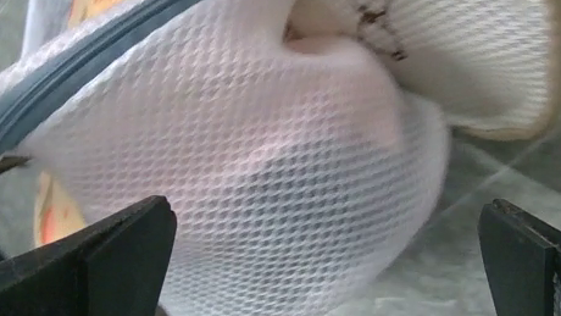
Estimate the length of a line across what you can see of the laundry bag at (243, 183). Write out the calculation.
Physical size ≈ 12.7 cm
Endpoints: (83, 22), (352, 293)
Apparent size = √((352 − 83)² + (293 − 22)²) = 382 px
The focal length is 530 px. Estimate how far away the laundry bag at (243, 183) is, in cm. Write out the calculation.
Depth = focal length × physical size ÷ apparent size = 530 × 12.7 ÷ 382 = 17.6 cm
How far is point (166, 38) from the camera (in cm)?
15.9
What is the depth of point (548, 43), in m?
0.181
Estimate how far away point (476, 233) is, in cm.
27.8
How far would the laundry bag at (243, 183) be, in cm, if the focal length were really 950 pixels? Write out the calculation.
Depth = focal length × physical size ÷ apparent size = 950 × 12.7 ÷ 382 = 31.6 cm
